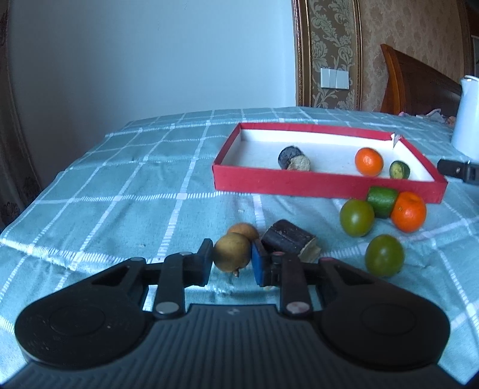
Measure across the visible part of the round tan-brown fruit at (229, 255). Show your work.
Actual span ≈ 2.8 cm
Endpoints: (218, 268), (246, 237)
Apparent span = √((246 − 218)² + (268 − 237)²) = 42 px
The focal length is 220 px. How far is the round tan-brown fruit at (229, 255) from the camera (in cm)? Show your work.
Depth = focal length × actual span / apparent span = 220 × 2.8 / 42 = 14.7 cm
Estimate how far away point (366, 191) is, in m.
0.22
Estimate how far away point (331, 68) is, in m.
0.83
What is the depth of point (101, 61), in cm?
65.4
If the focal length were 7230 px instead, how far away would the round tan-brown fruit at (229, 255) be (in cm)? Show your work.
Depth = focal length × actual span / apparent span = 7230 × 2.8 / 42 = 482.0 cm
